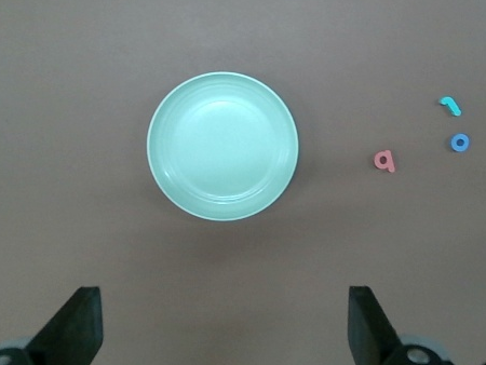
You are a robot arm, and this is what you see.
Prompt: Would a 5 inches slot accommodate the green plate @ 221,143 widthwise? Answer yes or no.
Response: no

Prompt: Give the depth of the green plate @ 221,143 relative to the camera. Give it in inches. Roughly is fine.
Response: 22

